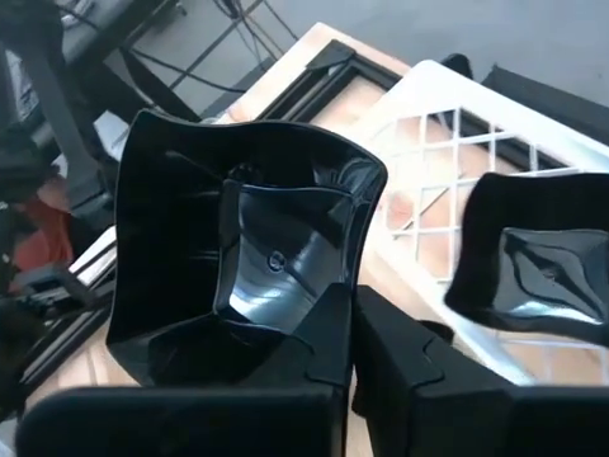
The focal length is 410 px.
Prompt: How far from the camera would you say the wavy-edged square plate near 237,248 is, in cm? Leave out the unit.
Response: 14.7

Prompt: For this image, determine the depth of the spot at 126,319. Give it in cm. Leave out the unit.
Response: 14.2

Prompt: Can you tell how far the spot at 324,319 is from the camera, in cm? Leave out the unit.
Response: 8.2

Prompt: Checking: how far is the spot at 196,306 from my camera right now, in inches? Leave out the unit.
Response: 5.9

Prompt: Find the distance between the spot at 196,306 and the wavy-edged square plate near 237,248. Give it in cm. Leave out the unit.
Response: 2.7

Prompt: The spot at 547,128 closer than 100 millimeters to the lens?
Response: No

